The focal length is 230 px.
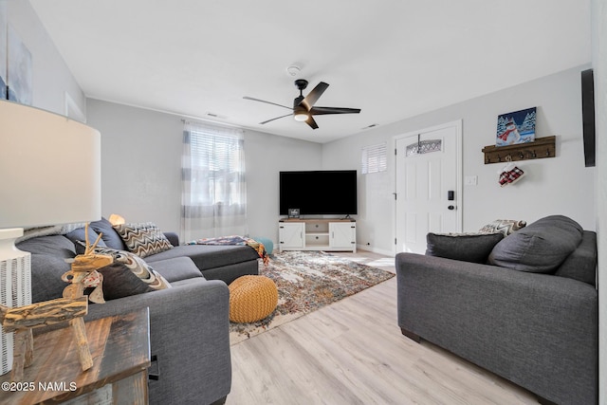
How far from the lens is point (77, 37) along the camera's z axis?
6.29ft

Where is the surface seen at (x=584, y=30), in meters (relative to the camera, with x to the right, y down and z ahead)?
(2.23, -1.36, 1.84)

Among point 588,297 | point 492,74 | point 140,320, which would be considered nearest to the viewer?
point 140,320

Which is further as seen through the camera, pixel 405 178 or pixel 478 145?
pixel 405 178

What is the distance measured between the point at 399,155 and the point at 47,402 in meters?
4.36

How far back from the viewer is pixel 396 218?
13.5 feet

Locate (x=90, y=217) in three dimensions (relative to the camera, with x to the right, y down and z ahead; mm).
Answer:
(-626, 45, 682)

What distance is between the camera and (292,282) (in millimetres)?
2855

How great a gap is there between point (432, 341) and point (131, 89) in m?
3.98

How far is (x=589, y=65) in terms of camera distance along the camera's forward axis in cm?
228

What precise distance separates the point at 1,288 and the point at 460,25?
2.76 m

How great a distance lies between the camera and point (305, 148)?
17.5 ft

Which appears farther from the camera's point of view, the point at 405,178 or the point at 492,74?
the point at 405,178

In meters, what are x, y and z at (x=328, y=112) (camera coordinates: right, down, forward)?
(0.29, -1.05, 2.70)

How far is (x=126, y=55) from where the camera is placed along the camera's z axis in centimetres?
216

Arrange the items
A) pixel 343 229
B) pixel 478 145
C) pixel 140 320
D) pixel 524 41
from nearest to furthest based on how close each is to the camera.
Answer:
pixel 140 320
pixel 524 41
pixel 478 145
pixel 343 229

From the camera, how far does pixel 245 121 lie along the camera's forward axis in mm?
4027

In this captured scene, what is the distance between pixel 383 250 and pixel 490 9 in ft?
11.6

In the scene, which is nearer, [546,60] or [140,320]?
[140,320]

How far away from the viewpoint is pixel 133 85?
274 cm

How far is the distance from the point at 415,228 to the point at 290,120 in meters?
2.75

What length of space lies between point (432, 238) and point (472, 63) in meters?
1.92

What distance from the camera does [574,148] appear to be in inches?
94.6
